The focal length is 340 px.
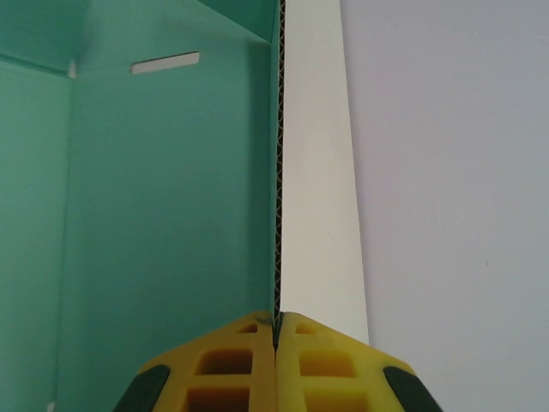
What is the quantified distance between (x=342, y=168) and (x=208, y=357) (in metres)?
0.456

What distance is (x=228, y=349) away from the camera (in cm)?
7.2

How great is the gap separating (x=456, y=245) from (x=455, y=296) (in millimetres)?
71

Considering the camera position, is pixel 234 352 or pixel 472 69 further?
pixel 472 69

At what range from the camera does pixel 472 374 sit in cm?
45.8

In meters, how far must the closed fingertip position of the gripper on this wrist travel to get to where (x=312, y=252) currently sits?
0.323

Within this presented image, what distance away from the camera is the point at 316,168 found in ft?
1.431

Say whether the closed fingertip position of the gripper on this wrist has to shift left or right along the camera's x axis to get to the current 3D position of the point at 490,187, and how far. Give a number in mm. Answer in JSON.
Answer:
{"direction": "right", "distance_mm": 275}

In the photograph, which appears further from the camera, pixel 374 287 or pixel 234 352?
pixel 374 287

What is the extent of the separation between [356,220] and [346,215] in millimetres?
41

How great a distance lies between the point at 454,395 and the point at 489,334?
0.110 m

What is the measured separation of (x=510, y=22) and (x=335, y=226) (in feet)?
1.097

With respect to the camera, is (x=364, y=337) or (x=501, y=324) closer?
(x=501, y=324)

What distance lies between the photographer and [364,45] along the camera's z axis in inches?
20.81

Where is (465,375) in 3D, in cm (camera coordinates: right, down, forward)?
(26.4, 23.8, 46.3)

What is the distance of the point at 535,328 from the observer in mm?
409

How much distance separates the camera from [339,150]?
499 mm

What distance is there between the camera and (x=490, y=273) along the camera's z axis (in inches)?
17.13

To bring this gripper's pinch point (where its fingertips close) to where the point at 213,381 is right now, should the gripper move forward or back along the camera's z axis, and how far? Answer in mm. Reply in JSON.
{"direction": "back", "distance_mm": 34}

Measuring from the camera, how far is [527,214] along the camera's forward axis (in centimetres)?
40.6

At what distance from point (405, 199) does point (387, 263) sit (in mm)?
104

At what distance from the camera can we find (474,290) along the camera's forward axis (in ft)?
1.470

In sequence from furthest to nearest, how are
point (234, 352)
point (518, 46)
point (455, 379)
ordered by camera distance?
point (455, 379) → point (518, 46) → point (234, 352)

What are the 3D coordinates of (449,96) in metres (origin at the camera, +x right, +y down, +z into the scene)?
(0.237, -0.149, 0.454)

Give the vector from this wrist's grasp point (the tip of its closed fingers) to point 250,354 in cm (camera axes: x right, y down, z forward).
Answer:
(-0.6, -0.4, -2.3)

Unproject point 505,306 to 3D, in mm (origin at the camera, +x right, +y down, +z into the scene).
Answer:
(295, 130, 426)

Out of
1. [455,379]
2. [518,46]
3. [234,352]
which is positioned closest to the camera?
[234,352]
